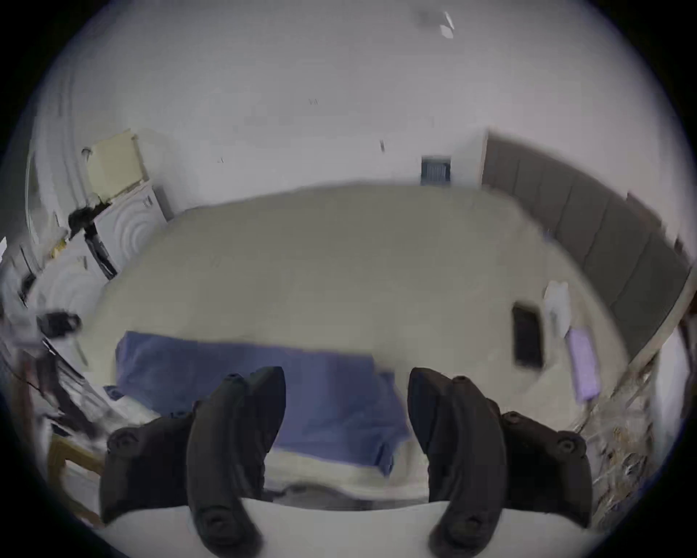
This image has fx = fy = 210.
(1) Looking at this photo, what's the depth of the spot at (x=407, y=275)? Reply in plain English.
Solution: 47.6 cm from the camera.
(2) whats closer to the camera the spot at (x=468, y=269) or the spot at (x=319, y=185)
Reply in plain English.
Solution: It's the spot at (x=468, y=269).
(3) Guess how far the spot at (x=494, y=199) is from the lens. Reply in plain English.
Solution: It's about 79.0 cm away.
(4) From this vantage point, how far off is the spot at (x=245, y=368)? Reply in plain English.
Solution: Depth: 31.5 cm.
